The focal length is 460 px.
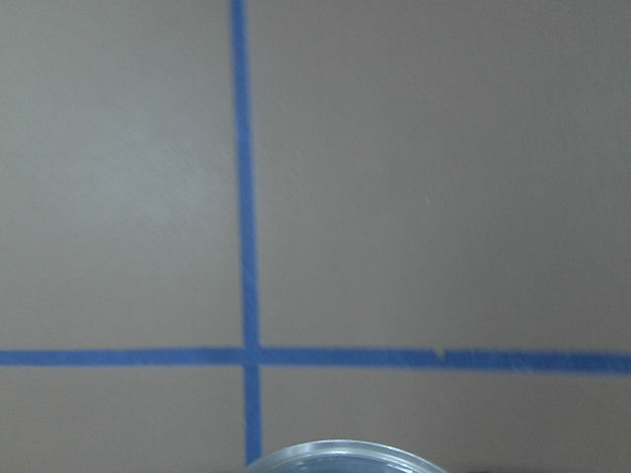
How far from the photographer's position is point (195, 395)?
26.8 cm

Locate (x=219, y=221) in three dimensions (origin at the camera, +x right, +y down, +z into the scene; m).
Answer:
(-0.058, -0.010, 0.275)

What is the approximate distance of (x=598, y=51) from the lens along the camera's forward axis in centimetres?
23.1

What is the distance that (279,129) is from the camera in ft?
0.889

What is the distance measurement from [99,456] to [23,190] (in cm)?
18.4

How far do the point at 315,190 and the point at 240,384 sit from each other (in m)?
0.119

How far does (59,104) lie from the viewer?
0.314 meters

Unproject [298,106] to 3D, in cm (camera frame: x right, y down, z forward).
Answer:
(-1.0, -7.8, 26.9)

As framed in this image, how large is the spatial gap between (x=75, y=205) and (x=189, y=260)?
0.093m

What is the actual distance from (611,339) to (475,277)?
0.222 feet

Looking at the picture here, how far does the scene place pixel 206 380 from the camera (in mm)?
267

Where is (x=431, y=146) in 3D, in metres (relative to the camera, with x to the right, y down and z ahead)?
(0.063, -0.050, 0.248)

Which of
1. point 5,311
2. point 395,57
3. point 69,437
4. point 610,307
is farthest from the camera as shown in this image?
point 5,311

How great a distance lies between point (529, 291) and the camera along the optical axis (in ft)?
0.750

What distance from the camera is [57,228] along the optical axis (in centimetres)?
30.5

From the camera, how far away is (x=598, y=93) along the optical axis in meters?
0.229

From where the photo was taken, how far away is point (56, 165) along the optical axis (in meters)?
0.310

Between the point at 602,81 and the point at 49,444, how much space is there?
382 millimetres

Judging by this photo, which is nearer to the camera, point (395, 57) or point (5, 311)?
point (395, 57)

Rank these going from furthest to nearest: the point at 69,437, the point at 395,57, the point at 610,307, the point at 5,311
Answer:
the point at 5,311 → the point at 69,437 → the point at 395,57 → the point at 610,307

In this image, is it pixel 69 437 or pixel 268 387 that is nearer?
pixel 268 387

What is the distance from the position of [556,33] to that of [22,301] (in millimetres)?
361

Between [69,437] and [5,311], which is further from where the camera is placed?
[5,311]
